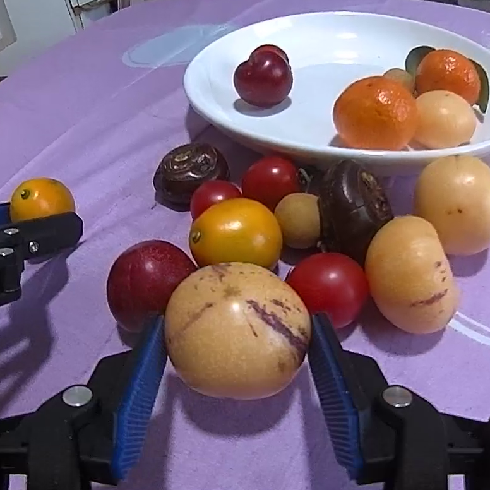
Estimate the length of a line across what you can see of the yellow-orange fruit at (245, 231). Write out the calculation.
Physical span ≈ 3.8 cm
Edges: (190, 230), (282, 233)
Span in the image = √((282 − 190)² + (233 − 230)²) = 92 px
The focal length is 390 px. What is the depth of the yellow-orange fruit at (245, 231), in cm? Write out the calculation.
Depth = focal length × physical span ÷ span in the image = 390 × 3.8 ÷ 92 = 16.1 cm
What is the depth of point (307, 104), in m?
0.268
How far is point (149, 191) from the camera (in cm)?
23.4
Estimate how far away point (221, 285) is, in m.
0.113
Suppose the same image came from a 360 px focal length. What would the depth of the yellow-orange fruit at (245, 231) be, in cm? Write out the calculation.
Depth = focal length × physical span ÷ span in the image = 360 × 3.8 ÷ 92 = 14.9 cm
